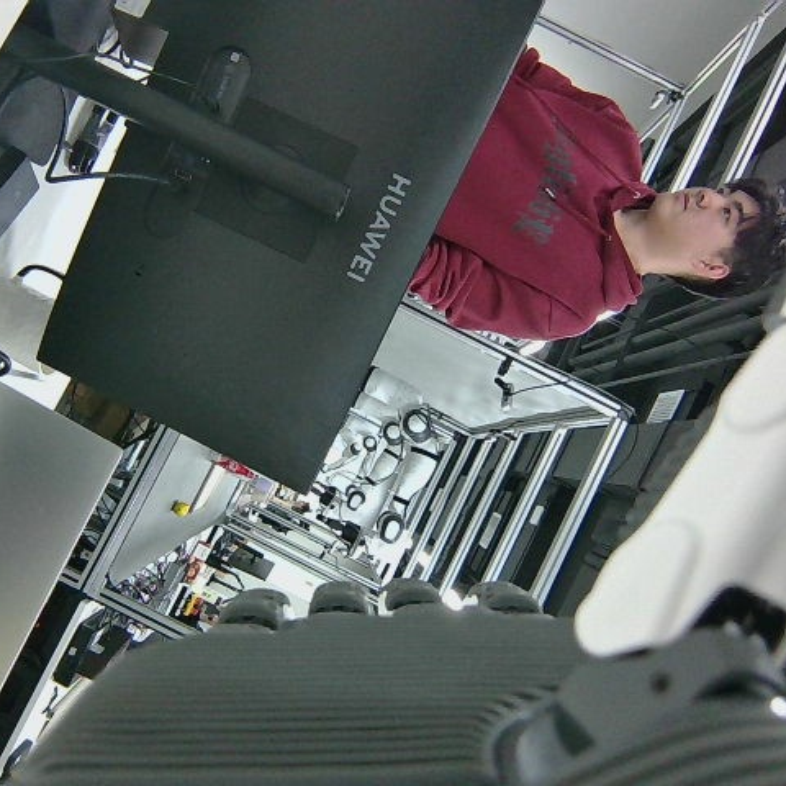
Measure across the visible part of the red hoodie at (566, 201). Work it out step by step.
Physical span ~ 48.4 cm
Endpoints: (502, 333), (614, 104)
Span in the image = sqrt((614 - 502)**2 + (333 - 104)**2) = 255 px
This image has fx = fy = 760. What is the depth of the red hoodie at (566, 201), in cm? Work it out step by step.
Distance from the camera = focal length * physical span / span in the image = 760 * 48.4 / 255 = 144.3 cm
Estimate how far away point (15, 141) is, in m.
0.733
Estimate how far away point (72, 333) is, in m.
0.772
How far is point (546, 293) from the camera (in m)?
1.503
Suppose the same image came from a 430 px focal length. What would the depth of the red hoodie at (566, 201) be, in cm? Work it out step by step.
Distance from the camera = focal length * physical span / span in the image = 430 * 48.4 / 255 = 81.6 cm
